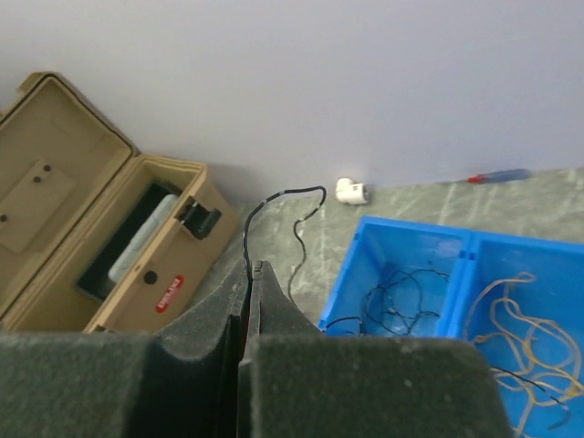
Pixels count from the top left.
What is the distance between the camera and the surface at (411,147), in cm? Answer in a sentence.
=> As far as I can tell, the surface at (411,147) is 66.1 cm from the camera.
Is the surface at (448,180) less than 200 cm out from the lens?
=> Yes
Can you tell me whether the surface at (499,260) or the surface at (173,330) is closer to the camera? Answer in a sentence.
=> Of the two, the surface at (499,260) and the surface at (173,330), the one nearest the camera is the surface at (173,330).
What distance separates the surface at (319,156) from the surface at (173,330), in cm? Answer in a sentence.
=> From the surface at (319,156) to the surface at (173,330) it is 66.9 cm.
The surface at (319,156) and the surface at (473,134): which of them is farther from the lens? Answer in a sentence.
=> Checking the surface at (319,156) against the surface at (473,134), the farther from the camera turns out to be the surface at (319,156).
